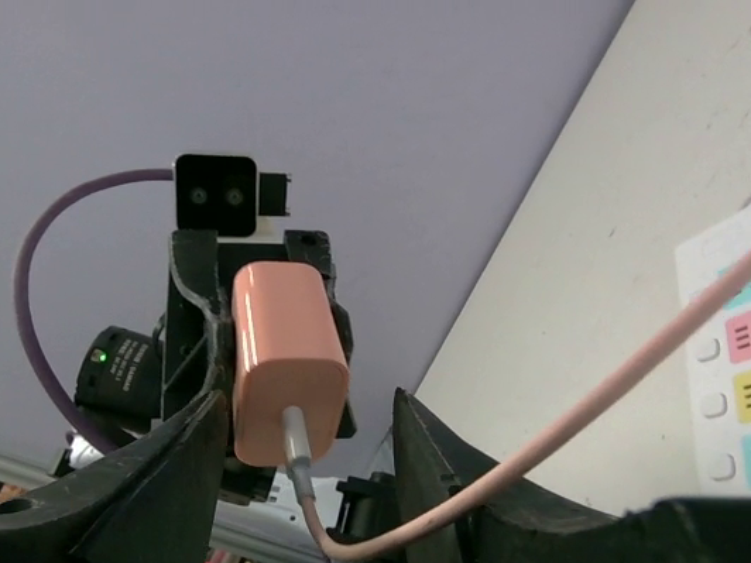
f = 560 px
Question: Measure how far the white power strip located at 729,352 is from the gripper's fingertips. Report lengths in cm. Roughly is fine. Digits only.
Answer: 35

